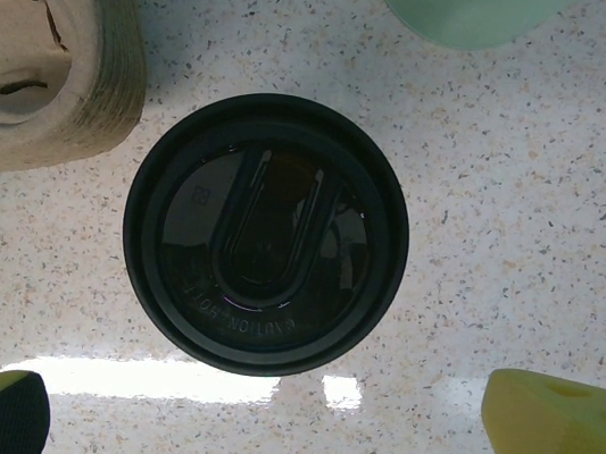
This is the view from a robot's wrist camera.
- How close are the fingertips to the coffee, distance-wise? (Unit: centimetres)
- I estimate 5 cm.
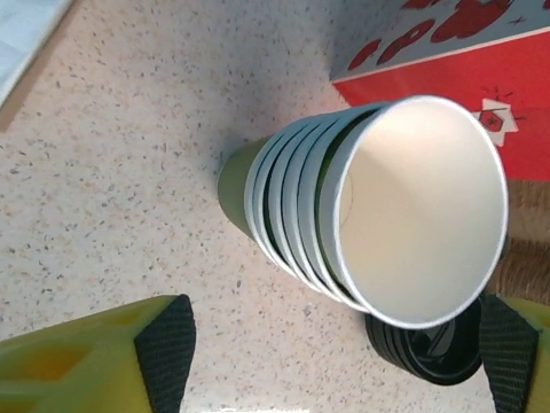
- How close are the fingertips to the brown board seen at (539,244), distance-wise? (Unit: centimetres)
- I estimate 36 cm.
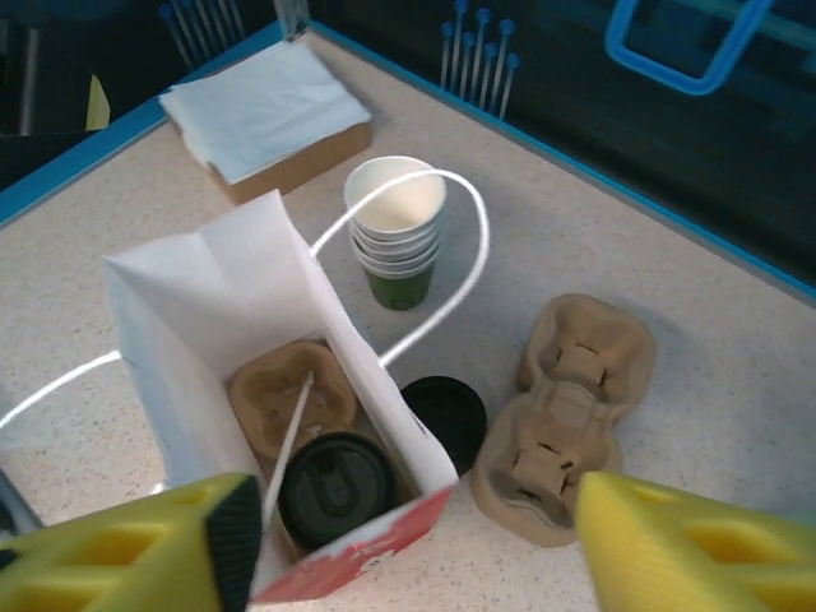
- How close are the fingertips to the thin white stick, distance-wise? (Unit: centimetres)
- I estimate 33 cm.
